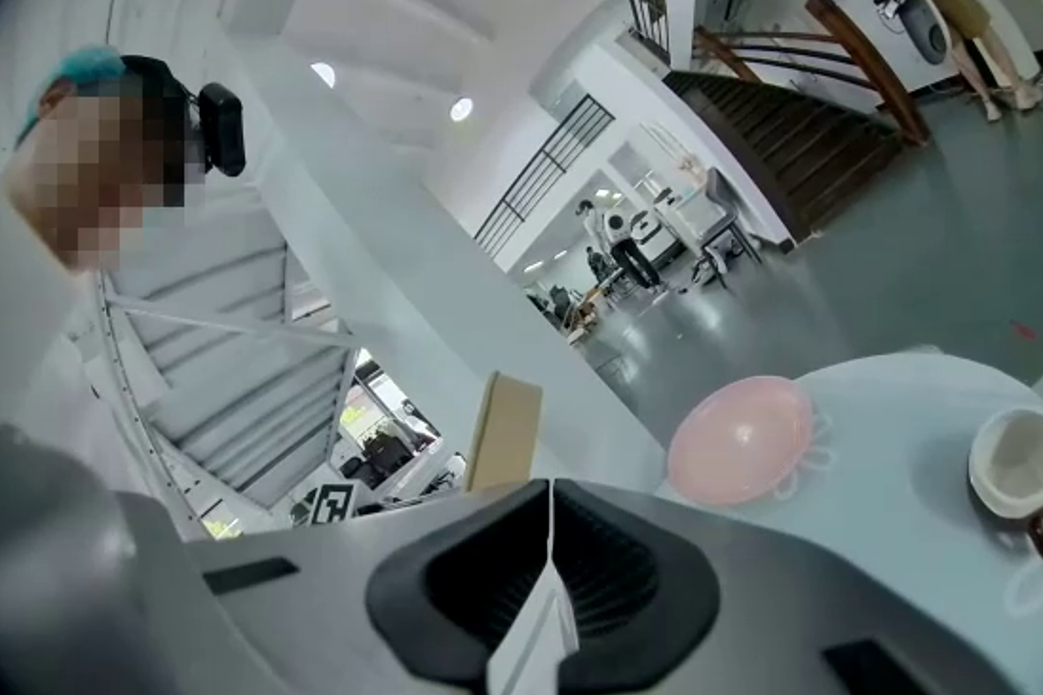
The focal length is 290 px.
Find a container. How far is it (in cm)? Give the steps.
Location: (502, 432)
Endpoints: (476, 430), (536, 441)
Size in the image = √((536 − 476)² + (441 − 430)²) = 61 px
Real size ≈ 4.5 cm
Distance = focal length × real size ÷ size in the image = 290 × 4.5 ÷ 61 = 21.4 cm
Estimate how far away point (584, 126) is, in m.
5.131
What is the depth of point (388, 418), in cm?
489.7
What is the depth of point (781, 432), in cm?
35.5
